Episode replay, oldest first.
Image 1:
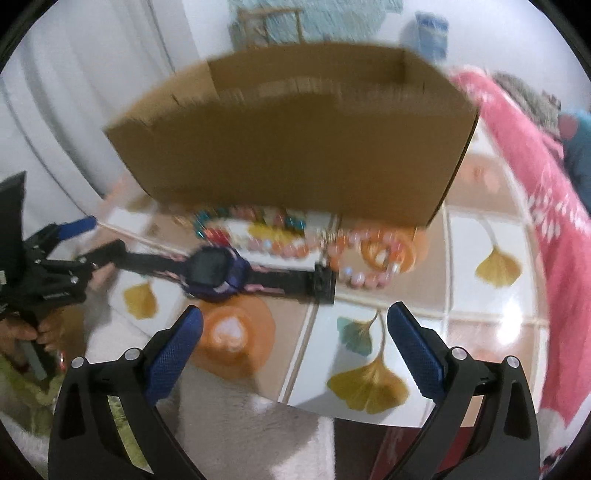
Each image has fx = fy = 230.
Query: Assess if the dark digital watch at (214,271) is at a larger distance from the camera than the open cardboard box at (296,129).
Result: Yes.
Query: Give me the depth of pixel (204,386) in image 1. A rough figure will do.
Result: The distance between the lens and pixel (204,386) in image 1 is 14 cm.
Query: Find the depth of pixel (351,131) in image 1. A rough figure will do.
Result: In camera coordinates, pixel (351,131) in image 1 has a depth of 11 cm.
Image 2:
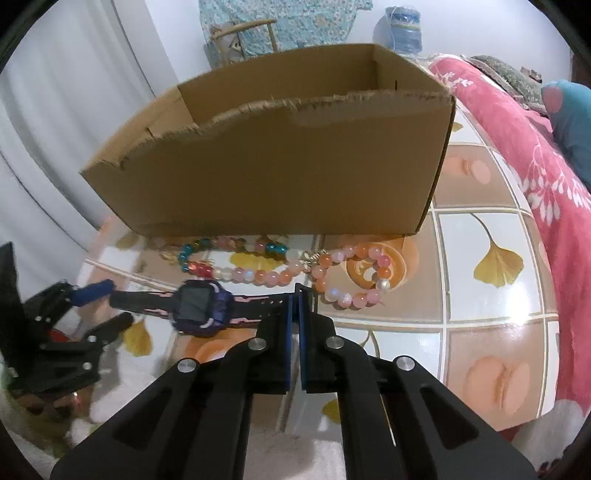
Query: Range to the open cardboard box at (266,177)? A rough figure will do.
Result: From the lens, the open cardboard box at (266,177) is about 13 cm away.
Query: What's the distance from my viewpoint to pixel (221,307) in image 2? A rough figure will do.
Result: The range from the camera to pixel (221,307) in image 2 is 15 cm.
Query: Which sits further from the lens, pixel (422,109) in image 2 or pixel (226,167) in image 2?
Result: Seen from the camera, of pixel (226,167) in image 2 and pixel (422,109) in image 2 the further one is pixel (226,167) in image 2.
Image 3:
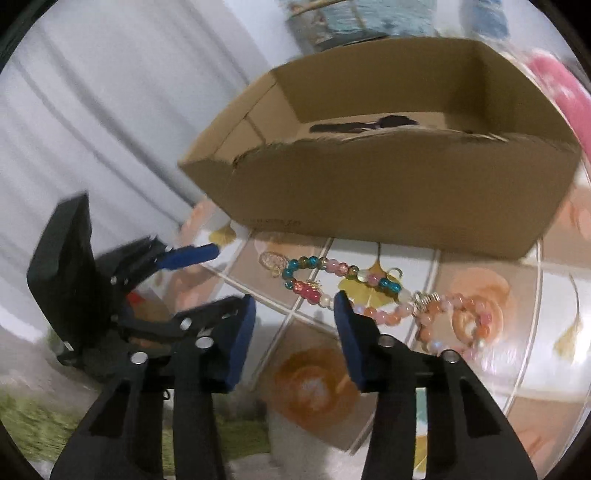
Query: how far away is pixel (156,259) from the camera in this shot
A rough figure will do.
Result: The camera depth at pixel (156,259) is 17 cm.
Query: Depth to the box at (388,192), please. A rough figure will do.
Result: The box at (388,192) has a depth from the camera of 12 cm.
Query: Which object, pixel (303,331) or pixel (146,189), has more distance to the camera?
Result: Ranking pixel (303,331) and pixel (146,189) by depth, the farther comes out as pixel (146,189).
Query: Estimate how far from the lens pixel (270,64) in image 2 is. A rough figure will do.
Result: Seen from the camera, pixel (270,64) in image 2 lies at a depth of 23 cm.
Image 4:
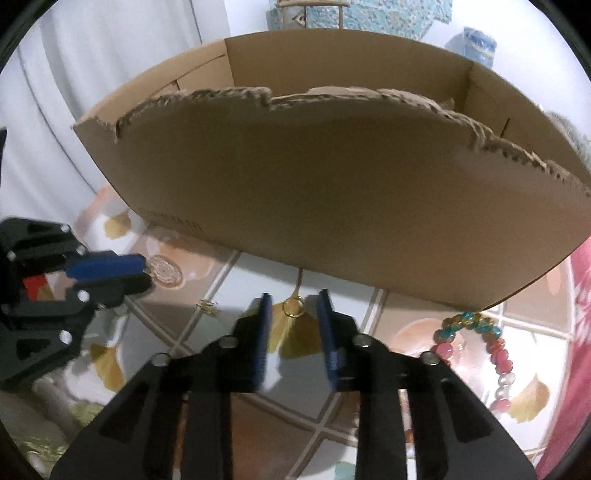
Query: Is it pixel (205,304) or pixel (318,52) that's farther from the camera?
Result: For pixel (205,304) versus pixel (318,52), the deeper object is pixel (318,52).
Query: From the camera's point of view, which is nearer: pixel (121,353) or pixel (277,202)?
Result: Of pixel (121,353) and pixel (277,202), nearest the camera position is pixel (277,202).
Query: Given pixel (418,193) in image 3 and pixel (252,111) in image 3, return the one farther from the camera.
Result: Comparing how far pixel (418,193) in image 3 and pixel (252,111) in image 3 are from the camera, the farther is pixel (252,111) in image 3.
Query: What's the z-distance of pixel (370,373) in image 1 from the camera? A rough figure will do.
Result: The camera depth at pixel (370,373) in image 1 is 13 cm.
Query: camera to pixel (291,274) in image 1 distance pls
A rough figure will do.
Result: From the lens, pixel (291,274) in image 1 is about 17 cm away.
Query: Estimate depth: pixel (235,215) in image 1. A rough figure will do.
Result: The photo places pixel (235,215) in image 1 at a depth of 20 cm.
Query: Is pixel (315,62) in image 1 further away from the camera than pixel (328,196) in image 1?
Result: Yes.
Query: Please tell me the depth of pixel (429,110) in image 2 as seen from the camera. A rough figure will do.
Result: Measured from the camera, pixel (429,110) in image 2 is 8 cm away.
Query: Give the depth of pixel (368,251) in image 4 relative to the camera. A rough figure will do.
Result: From where the picture was taken, pixel (368,251) in image 4 is about 10 cm away.
